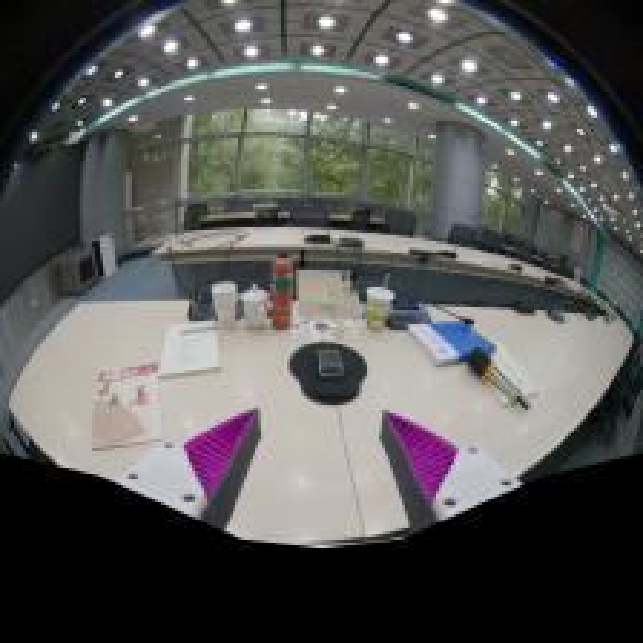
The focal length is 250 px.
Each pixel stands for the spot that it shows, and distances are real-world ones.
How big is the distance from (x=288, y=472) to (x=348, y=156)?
5709 mm

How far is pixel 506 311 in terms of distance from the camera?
113.7 cm

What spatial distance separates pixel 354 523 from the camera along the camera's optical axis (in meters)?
0.31

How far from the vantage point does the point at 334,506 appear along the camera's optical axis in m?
0.34

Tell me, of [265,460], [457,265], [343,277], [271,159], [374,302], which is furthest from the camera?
[271,159]

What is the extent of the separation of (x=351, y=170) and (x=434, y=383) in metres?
5.39

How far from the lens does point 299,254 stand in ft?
6.18

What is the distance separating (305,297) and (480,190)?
438.4 centimetres

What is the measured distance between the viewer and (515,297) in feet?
9.27

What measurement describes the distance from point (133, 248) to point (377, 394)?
5.99 meters

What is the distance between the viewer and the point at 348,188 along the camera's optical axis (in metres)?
4.98

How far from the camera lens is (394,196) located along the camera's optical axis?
5208 mm

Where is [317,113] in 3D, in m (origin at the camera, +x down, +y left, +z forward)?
(-4.302, 0.098, 3.858)

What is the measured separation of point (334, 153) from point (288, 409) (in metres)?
5.48

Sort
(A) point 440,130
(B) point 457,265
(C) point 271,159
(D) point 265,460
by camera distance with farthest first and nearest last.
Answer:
(C) point 271,159 > (A) point 440,130 > (B) point 457,265 > (D) point 265,460

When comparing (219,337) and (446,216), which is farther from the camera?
(446,216)

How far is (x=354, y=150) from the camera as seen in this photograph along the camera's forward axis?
4515 mm

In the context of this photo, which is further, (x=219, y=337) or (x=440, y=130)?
(x=440, y=130)

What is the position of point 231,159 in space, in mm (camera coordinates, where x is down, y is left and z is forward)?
(-3335, 1877, 4149)

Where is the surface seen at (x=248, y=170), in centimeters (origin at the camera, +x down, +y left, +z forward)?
(-310.7, 152.6, 437.9)

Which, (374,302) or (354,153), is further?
(354,153)

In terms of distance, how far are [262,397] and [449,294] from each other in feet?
8.62

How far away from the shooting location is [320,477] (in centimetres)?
38.9
